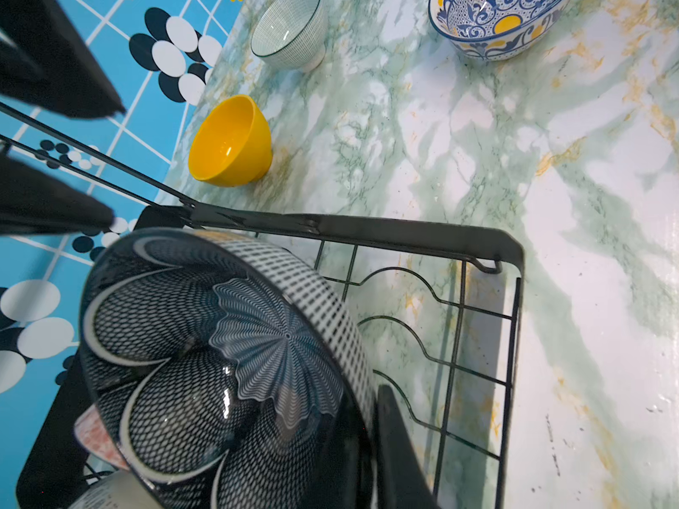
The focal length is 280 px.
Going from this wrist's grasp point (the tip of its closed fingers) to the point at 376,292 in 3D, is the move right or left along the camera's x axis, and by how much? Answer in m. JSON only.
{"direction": "right", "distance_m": 0.024}

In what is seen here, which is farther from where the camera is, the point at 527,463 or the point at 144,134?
the point at 144,134

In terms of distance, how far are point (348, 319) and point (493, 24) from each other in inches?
12.44

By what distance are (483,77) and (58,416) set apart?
53.7 centimetres

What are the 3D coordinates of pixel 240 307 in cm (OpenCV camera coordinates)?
(-4.3, 2.2, 13.3)

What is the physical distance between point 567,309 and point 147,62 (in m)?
0.690

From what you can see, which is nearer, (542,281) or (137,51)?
(542,281)

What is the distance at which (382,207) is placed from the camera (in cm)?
26.5

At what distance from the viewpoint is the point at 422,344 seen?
8.20 inches

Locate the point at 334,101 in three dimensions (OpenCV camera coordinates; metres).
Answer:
(-0.005, -0.177, 0.345)

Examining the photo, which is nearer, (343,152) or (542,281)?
(542,281)

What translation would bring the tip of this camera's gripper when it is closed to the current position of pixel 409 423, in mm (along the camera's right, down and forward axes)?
(41, 64, 102)

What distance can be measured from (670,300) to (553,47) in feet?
0.671

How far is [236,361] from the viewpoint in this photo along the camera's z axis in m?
0.142

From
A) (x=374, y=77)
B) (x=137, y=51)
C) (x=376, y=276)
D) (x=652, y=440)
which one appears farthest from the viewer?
(x=137, y=51)

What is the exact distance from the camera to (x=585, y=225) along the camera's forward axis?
0.584 ft

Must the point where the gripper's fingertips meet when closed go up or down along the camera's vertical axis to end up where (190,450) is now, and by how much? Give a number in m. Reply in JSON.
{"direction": "down", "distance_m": 0.031}

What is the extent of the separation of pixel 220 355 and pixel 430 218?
0.593 feet

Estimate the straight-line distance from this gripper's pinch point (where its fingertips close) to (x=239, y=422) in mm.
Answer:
72

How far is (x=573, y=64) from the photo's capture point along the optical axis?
20.9 centimetres

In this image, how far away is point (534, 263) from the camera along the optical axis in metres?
0.188

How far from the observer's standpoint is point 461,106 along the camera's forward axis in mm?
252

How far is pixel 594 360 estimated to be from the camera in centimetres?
15.9

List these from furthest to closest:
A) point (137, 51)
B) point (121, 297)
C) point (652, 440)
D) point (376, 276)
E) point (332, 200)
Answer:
point (137, 51), point (332, 200), point (376, 276), point (652, 440), point (121, 297)

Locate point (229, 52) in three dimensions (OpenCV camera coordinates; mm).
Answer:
(-208, -361, 546)

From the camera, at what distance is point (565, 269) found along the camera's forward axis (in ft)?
0.583

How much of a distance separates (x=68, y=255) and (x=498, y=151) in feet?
1.991
